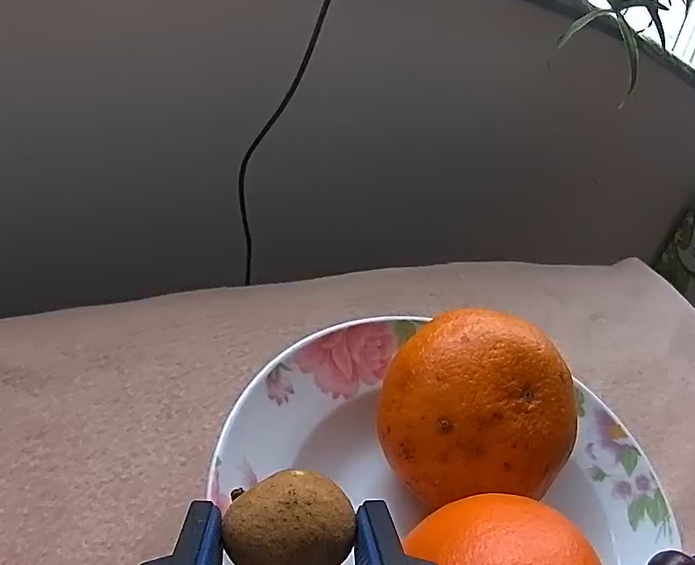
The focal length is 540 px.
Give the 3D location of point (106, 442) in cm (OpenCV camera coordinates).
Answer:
(-8.7, 5.6, 17.4)

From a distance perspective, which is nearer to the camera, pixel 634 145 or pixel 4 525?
pixel 4 525

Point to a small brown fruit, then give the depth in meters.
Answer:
(288, 539), 0.101 meters

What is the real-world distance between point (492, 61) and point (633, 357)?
26.0 cm

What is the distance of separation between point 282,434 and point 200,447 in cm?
3.6

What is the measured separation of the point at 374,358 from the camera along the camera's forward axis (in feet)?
0.690

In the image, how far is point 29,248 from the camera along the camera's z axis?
12.85 inches

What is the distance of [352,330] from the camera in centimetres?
20.9

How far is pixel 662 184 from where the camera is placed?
25.42 inches

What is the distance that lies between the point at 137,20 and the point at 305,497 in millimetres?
292

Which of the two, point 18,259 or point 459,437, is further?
point 18,259

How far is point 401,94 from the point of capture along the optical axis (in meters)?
0.399

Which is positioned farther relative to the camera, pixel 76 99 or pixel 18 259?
pixel 18 259

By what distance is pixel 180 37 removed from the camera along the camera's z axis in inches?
11.75

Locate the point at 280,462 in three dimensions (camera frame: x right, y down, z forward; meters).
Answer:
(-0.021, 0.058, 0.166)

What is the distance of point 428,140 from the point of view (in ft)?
1.439

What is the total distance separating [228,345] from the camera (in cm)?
23.0

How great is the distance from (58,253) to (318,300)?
20.2 centimetres
